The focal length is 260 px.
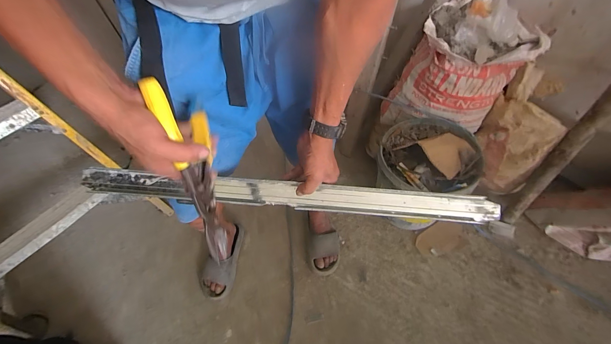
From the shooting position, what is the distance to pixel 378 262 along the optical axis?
0.95m

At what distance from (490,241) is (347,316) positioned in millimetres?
601

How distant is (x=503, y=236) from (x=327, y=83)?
3.214 ft

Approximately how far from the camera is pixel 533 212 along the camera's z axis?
0.99 m

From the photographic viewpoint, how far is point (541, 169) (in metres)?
0.86

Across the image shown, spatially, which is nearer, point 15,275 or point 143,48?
point 143,48

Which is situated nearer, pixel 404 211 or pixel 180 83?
pixel 180 83

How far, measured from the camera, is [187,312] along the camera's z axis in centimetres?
90.1

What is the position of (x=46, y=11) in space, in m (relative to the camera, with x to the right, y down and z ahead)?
(-0.258, -0.160, 0.258)

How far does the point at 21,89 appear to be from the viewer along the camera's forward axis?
720 mm

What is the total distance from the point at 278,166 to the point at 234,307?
61.4cm

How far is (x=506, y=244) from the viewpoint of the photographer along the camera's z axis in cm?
94.5

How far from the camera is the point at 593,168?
0.99m

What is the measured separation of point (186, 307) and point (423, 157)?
0.98m

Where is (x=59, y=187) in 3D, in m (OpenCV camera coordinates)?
(-1.246, 0.078, 1.309)

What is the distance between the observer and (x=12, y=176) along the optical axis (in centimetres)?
136.5

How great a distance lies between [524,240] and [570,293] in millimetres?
192

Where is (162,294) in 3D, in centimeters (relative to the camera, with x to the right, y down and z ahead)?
(-52.4, 44.9, 94.5)

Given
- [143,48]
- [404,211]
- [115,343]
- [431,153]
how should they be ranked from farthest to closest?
[115,343] > [431,153] > [404,211] > [143,48]

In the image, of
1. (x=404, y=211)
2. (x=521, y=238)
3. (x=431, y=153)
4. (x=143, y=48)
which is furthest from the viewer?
(x=521, y=238)

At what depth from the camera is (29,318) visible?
37.16 inches

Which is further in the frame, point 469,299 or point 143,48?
point 469,299

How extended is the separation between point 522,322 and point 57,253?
1745 mm
